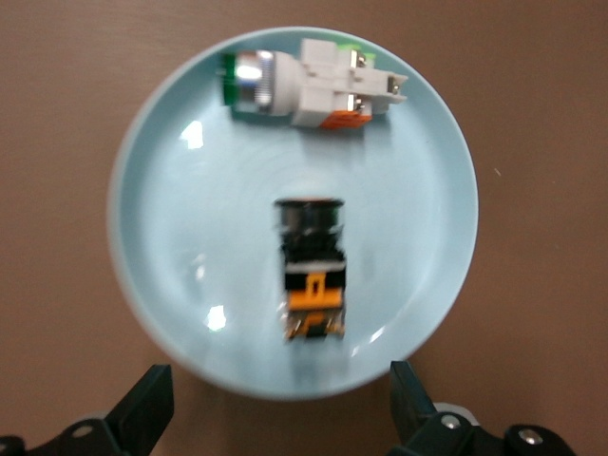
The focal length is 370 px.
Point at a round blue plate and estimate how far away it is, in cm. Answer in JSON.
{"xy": [201, 171], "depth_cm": 18.5}
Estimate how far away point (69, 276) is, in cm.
18.3
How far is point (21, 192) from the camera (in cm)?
17.4
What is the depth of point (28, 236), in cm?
17.7
